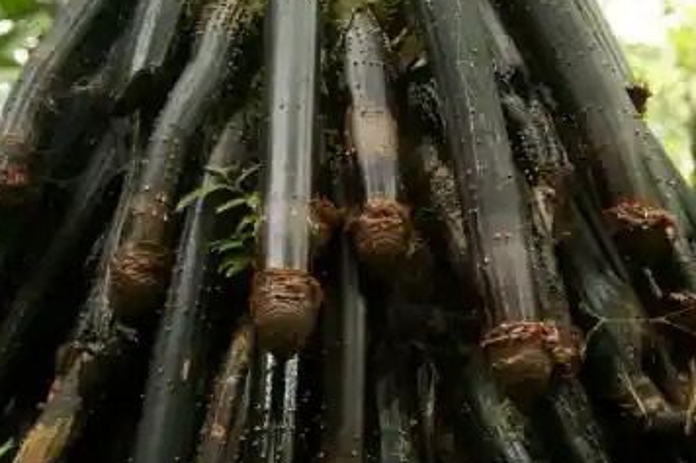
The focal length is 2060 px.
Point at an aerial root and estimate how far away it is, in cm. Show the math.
Position in the image: (530, 354)
Endpoints: (485, 354), (579, 356)
Apparent span = √((579 - 485)² + (356 - 354)²) = 94 px
Actual span ≈ 6.9 cm
Depth = focal length × actual span / apparent span = 2060 × 6.9 / 94 = 151.2 cm
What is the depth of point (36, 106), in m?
1.882
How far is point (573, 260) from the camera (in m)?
1.769
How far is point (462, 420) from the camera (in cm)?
170.2
